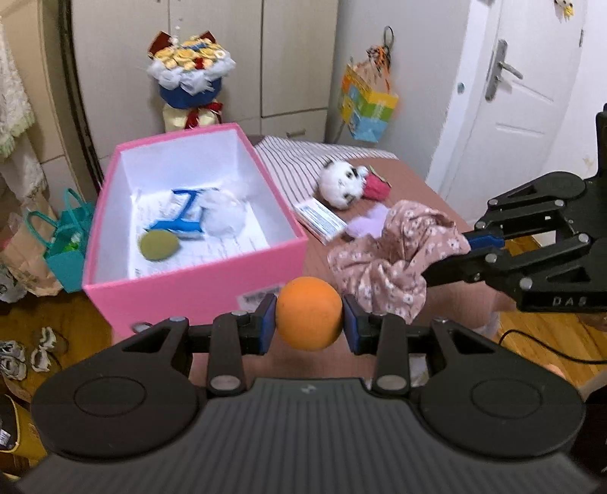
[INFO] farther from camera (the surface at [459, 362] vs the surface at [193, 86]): the surface at [193, 86]
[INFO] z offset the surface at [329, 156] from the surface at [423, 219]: 0.421 m
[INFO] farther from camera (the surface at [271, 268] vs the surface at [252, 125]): the surface at [252, 125]
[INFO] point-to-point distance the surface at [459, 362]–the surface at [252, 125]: 1.201 m
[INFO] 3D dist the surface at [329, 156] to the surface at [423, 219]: 0.449 m
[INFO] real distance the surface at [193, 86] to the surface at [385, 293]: 0.745 m
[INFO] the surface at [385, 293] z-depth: 0.153 m
